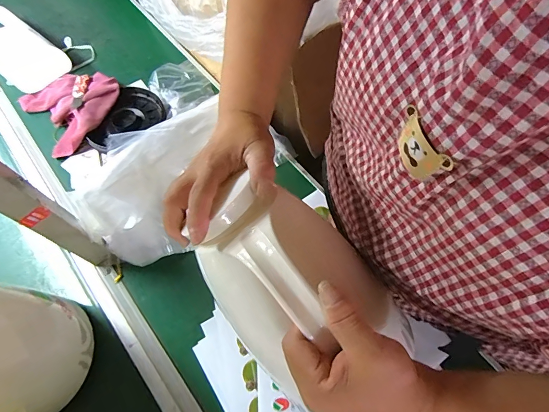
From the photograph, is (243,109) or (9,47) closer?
(243,109)

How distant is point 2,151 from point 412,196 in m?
1.632

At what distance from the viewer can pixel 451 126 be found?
19.6cm

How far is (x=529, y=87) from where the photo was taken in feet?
0.510

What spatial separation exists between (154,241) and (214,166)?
29.3 centimetres

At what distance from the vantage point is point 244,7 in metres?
0.336

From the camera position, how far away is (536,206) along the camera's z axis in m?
0.186

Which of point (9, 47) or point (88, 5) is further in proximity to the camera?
point (88, 5)

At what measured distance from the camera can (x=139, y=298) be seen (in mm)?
516

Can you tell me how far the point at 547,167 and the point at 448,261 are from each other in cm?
9.6

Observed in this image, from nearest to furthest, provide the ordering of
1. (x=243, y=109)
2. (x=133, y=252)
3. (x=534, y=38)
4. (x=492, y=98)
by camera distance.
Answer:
(x=534, y=38) < (x=492, y=98) < (x=243, y=109) < (x=133, y=252)

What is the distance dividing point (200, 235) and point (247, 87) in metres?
0.152

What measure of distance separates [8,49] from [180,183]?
0.728 m

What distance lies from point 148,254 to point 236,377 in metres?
0.219

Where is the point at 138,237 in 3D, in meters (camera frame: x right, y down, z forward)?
(-0.208, 0.047, 0.548)

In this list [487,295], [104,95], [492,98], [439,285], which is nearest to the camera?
[492,98]

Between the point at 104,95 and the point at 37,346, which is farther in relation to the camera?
the point at 104,95

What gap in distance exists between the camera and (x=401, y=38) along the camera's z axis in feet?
0.748

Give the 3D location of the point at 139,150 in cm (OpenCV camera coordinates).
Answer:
(-20.9, -8.7, 55.1)

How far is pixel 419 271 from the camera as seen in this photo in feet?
0.956

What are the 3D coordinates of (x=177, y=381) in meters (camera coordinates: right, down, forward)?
(-0.127, 0.229, 0.471)

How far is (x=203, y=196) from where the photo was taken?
28.9 cm

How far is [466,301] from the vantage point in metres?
0.251
